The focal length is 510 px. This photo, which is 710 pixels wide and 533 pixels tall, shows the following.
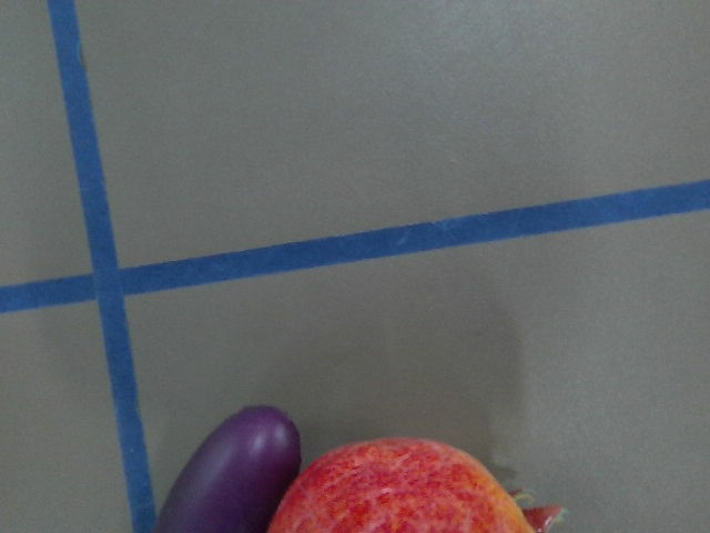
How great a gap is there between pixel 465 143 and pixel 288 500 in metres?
0.126

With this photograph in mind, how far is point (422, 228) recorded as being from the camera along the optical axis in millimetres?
179

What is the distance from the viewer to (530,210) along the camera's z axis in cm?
17.6

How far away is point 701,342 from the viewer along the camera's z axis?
0.173 meters

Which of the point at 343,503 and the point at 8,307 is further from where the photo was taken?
the point at 8,307

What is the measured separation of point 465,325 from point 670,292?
7.0 centimetres

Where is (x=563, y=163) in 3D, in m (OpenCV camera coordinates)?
(0.071, -0.034, 0.175)

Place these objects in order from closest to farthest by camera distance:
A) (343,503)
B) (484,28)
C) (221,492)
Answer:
1. (343,503)
2. (221,492)
3. (484,28)

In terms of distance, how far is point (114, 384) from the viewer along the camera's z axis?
0.189 metres

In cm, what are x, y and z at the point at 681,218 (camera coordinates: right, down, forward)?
(11.0, -1.6, 17.2)

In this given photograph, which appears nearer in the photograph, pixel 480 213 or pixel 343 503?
pixel 343 503

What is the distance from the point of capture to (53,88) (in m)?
0.188

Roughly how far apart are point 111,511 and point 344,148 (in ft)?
0.524

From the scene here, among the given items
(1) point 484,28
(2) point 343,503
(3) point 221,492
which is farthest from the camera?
(1) point 484,28

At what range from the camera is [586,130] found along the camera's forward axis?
0.571ft

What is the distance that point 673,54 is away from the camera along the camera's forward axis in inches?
6.73

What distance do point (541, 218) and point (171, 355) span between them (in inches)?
5.55

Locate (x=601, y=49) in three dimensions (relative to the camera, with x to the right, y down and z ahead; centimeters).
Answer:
(8.3, -7.3, 17.3)

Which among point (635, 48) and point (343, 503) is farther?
point (635, 48)

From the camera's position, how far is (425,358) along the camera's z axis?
18.0 cm

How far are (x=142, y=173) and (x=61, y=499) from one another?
0.414 feet

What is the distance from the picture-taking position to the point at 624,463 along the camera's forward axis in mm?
176

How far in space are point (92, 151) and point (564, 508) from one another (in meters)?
0.212
